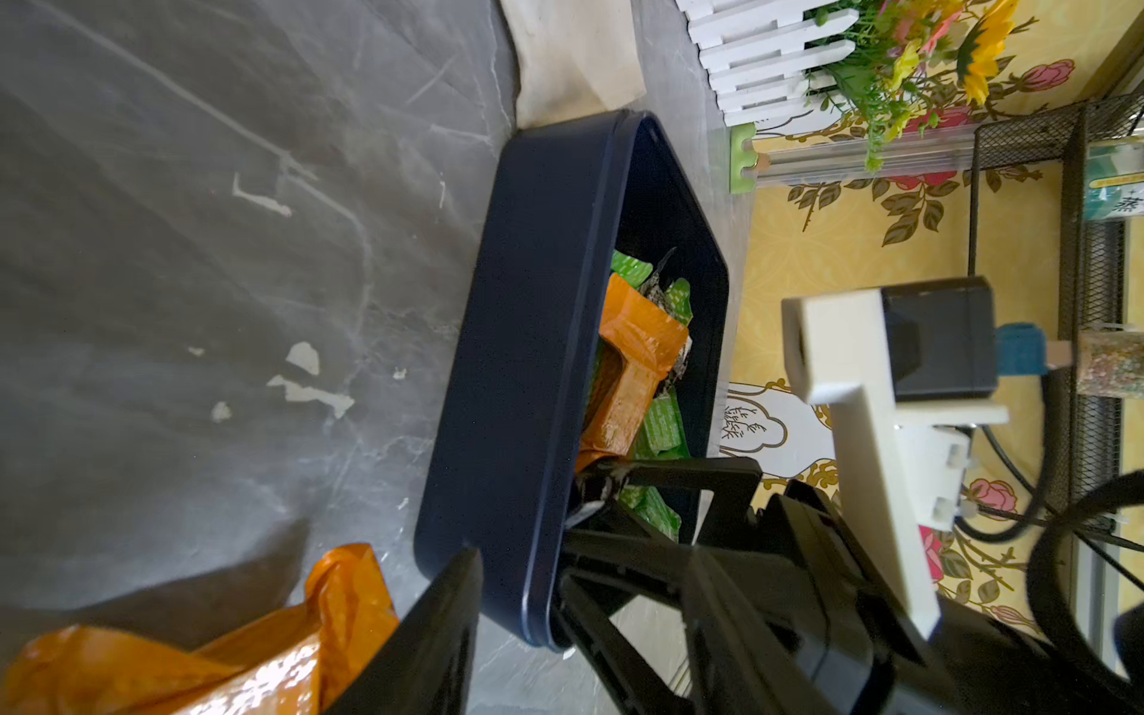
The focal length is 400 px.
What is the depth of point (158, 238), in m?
0.09
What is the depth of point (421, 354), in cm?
14.5
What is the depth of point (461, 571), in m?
0.09
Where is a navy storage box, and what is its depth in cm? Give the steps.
Position in the image: (590, 189)
Edge pixels: (526, 641), (646, 112)
Span in the image = √((646 − 526)² + (641 − 112)²) = 542 px
Real span ≈ 17.6 cm
Distance from the camera = focal length × real span ÷ span in the image = 400 × 17.6 ÷ 542 = 13.0 cm
